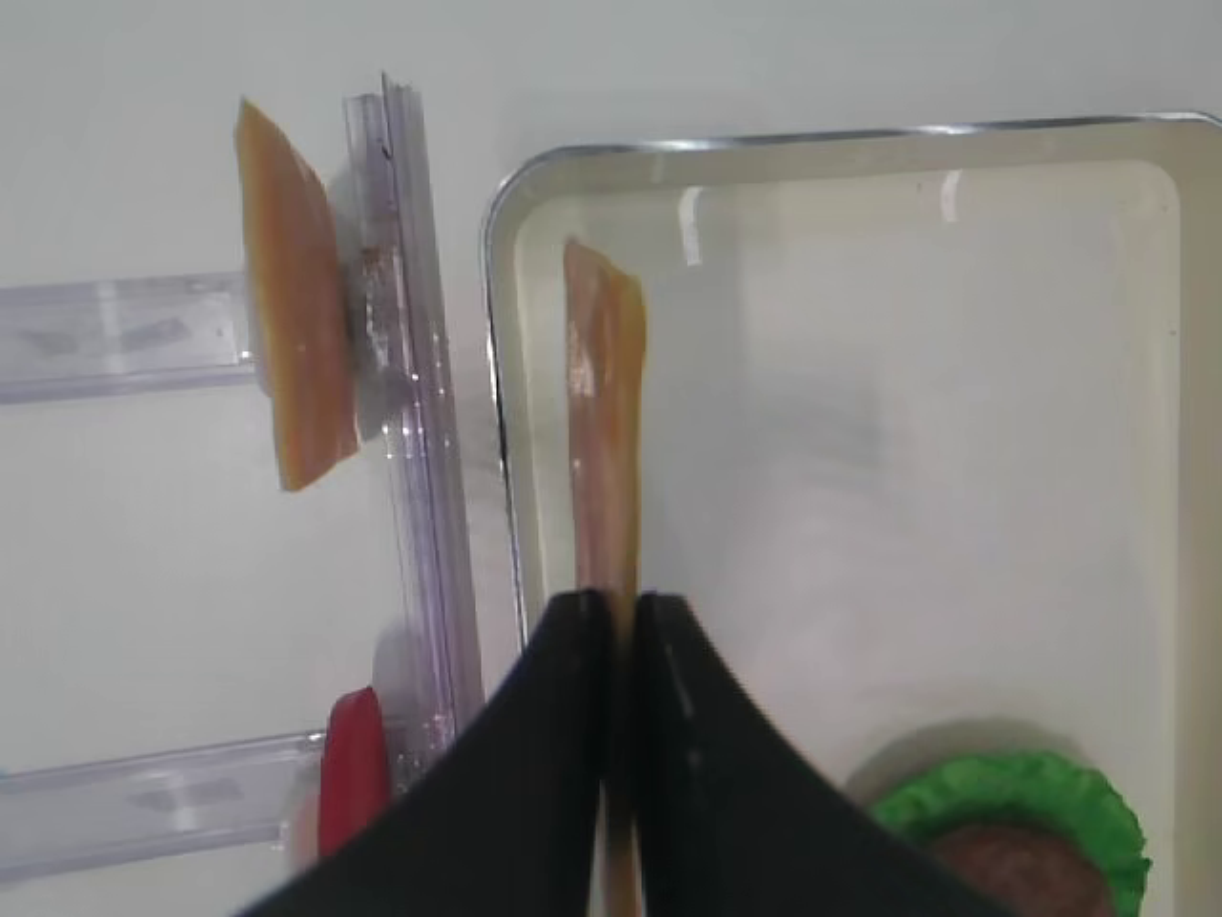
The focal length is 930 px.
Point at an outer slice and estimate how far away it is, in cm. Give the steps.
Pixel: (287, 211)
Edge pixels: (271, 122), (325, 470)
Size in the image = √((325 − 271)² + (470 − 122)²) = 352 px
Physical size ≈ 8.0 cm
Depth = focal length × physical size / size in the image = 930 × 8.0 / 352 = 21.1 cm
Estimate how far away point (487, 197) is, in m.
0.29
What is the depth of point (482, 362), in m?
0.30
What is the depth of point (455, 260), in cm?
29.4
